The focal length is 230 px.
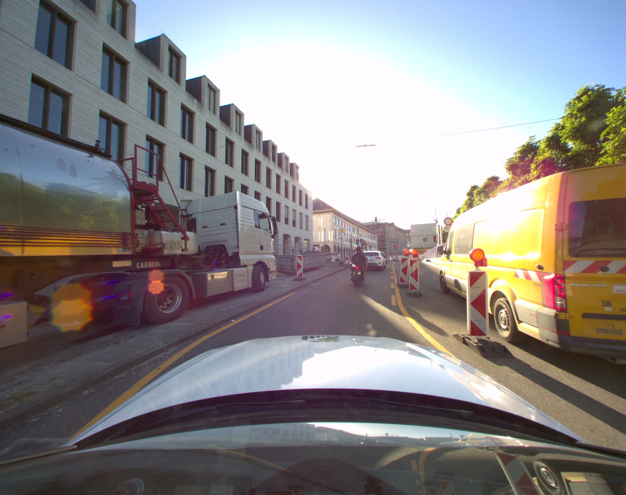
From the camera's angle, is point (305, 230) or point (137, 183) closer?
point (137, 183)

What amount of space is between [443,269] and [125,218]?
28.9 feet

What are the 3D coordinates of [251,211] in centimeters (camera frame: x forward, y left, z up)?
(829, 233, 121)

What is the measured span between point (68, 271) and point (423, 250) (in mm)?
53171

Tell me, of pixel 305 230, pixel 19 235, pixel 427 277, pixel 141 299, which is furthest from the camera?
pixel 305 230

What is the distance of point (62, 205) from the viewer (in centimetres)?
345

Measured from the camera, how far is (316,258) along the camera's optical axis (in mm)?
18661

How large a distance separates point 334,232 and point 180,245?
1950 inches

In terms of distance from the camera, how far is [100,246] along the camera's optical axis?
393 cm

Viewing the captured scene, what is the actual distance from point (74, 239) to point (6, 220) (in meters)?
0.70

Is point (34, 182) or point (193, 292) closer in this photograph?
point (34, 182)

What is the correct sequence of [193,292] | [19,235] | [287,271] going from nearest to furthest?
[19,235], [193,292], [287,271]

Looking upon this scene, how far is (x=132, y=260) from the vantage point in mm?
4822

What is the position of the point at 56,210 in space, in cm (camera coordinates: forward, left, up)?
(344, 382, 51)

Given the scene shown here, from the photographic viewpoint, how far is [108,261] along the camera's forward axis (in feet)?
14.4

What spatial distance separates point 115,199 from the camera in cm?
422

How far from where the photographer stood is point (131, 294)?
430 cm

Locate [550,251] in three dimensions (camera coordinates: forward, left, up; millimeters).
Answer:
(2885, -2873, -67)

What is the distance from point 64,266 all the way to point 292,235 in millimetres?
30575

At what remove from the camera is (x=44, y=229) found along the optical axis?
3.31 metres

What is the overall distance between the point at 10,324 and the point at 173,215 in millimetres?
3105

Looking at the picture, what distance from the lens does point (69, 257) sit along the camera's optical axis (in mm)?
4044

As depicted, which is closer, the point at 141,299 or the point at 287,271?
the point at 141,299
